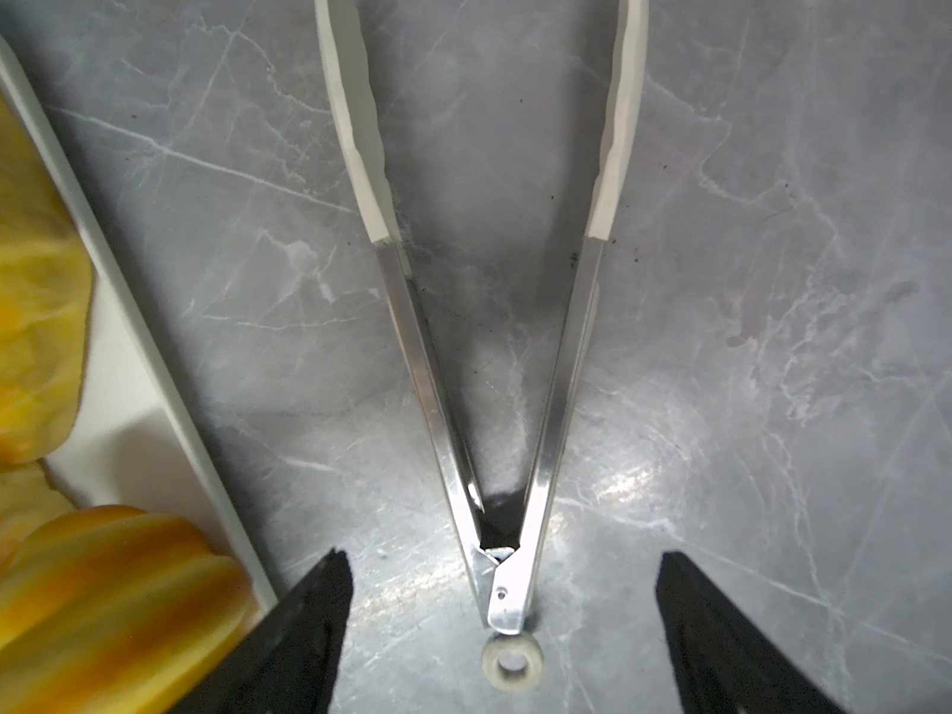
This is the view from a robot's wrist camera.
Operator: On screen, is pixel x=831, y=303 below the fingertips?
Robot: no
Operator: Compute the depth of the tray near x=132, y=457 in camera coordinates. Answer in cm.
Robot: approx. 16.1 centimeters
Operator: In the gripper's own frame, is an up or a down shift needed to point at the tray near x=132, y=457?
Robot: down
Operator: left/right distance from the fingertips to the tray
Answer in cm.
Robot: left 14.7 centimeters
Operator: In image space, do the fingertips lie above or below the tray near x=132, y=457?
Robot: below
